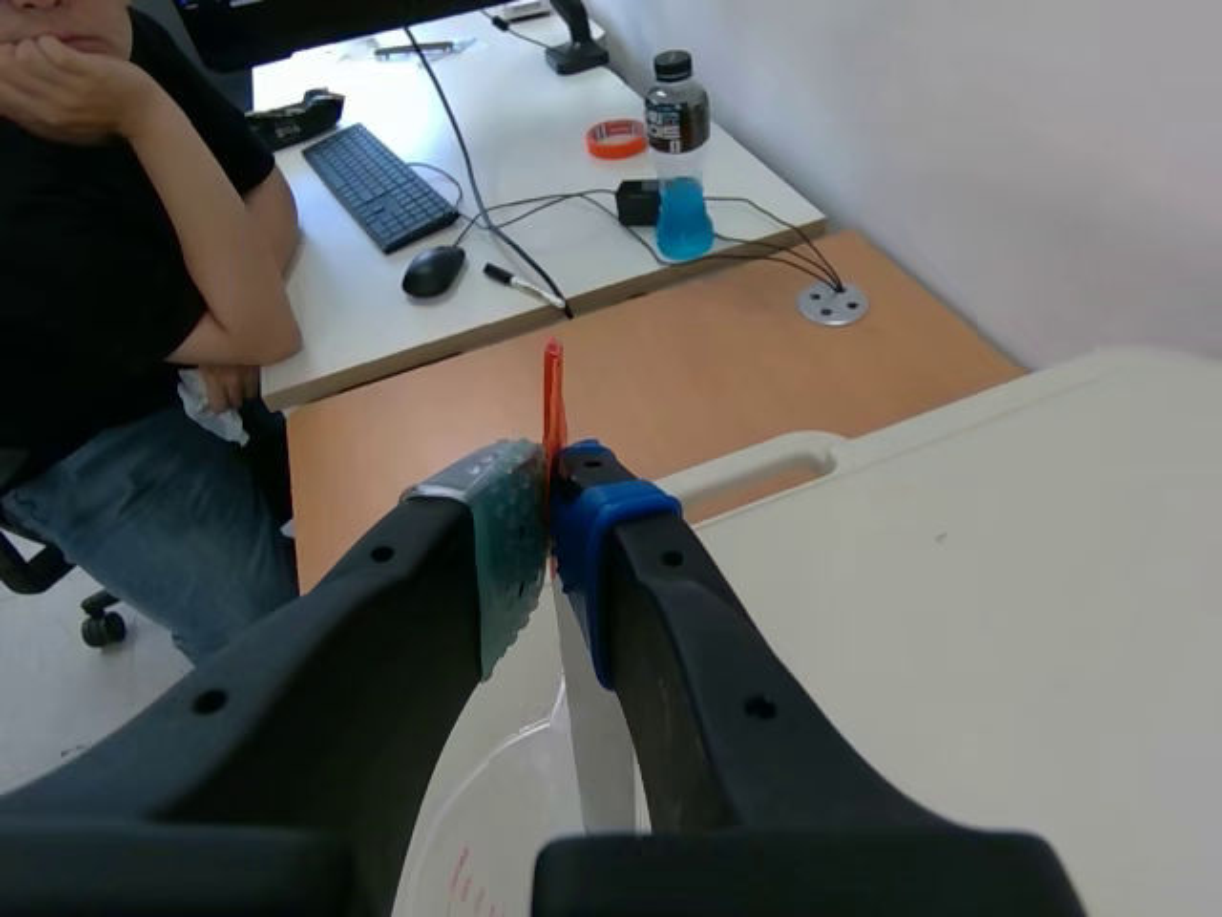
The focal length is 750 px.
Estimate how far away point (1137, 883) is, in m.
0.250
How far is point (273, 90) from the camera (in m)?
1.439
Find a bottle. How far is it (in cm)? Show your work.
Position in the image: (676, 104)
Endpoints: (676, 50), (682, 260)
Size in pixels = sqrt((682 - 676)^2 + (260 - 50)^2) = 210 px
Actual size: about 22.9 cm
Depth = focal length * actual size / size in pixels = 750 * 22.9 / 210 = 81.8 cm
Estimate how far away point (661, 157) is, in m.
0.836
